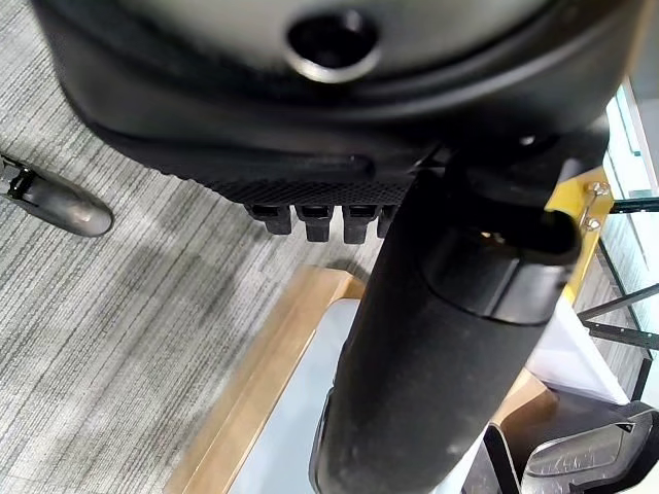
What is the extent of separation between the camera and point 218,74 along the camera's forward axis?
0.048m

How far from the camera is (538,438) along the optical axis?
35.4cm

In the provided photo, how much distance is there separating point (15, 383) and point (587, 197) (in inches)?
47.11

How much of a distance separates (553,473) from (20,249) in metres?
0.749

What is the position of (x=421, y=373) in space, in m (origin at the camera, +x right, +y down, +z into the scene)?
(0.016, 0.024, 0.066)

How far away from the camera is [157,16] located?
4.2 centimetres

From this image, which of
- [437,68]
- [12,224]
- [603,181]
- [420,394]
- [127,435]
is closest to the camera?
[437,68]

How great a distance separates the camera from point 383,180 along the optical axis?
72 millimetres

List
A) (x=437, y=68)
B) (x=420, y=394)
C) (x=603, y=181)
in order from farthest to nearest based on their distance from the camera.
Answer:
(x=603, y=181), (x=420, y=394), (x=437, y=68)

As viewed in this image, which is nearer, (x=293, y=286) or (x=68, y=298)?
(x=68, y=298)

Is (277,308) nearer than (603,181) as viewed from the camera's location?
Yes

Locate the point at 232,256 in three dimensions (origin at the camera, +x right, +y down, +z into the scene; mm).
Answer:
(-199, -6, 550)

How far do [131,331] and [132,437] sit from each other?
173mm

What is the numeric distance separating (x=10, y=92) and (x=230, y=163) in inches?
23.05

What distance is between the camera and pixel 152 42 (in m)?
0.045

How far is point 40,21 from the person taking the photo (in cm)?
4.5

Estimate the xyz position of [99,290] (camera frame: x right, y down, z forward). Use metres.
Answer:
(-0.372, 0.047, 0.471)

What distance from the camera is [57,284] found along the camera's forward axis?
1.468 ft

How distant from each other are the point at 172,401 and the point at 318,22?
0.620 metres

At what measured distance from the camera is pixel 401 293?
64 mm

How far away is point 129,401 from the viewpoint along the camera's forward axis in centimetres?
49.5

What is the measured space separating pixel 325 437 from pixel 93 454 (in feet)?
1.986

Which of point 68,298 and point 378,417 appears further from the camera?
point 68,298
